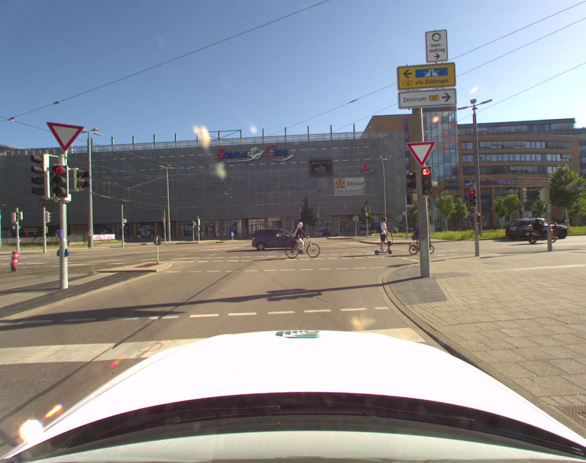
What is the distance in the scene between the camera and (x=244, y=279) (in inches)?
324

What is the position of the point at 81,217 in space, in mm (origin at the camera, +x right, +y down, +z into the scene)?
(-51644, -3321, 65994)

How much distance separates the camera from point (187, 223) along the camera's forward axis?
213 feet

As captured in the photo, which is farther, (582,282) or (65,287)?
(65,287)

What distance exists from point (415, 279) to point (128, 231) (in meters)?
72.4

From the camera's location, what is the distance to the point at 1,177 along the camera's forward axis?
69.6 m

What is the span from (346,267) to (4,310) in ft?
30.4

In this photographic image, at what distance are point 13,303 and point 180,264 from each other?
6.21 metres

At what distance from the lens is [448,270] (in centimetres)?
876

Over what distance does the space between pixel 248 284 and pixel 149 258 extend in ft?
34.7

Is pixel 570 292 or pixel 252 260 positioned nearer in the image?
pixel 570 292

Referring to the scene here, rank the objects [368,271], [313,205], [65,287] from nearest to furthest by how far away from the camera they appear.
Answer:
[65,287]
[368,271]
[313,205]

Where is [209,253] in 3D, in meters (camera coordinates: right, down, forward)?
(-5.47, 1.38, 17.64)

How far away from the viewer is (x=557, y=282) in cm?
626

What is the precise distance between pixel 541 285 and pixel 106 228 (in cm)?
7864

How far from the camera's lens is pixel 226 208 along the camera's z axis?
6353 centimetres

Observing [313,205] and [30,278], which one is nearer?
[30,278]

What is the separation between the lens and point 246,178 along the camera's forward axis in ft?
208

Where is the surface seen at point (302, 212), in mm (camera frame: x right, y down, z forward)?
(1792, -3704, 53961)

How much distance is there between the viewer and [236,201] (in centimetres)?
6352

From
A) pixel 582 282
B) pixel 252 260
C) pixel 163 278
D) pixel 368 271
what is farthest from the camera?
pixel 252 260

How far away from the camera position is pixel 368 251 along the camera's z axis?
16636 mm

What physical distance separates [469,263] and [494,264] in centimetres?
93
